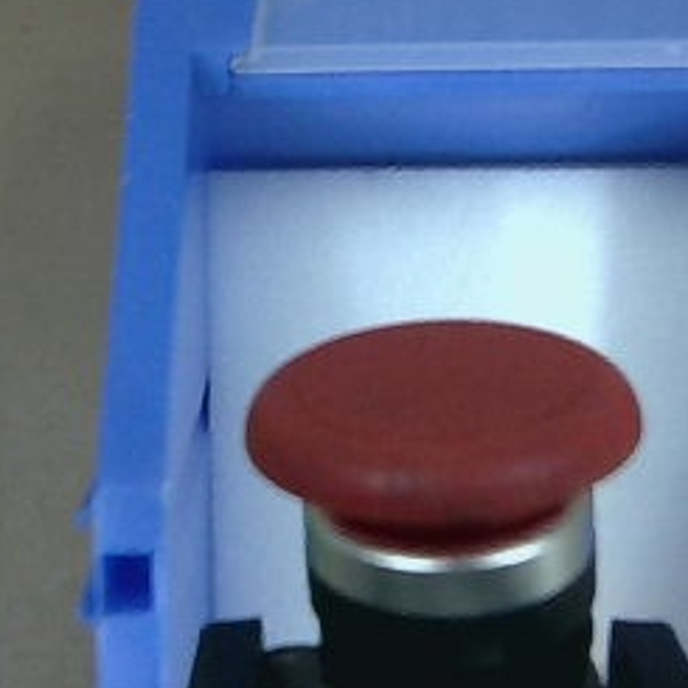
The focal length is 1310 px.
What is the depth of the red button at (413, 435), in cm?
13.8
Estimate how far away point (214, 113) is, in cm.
28.7
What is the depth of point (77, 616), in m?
0.36
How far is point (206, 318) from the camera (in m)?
0.31
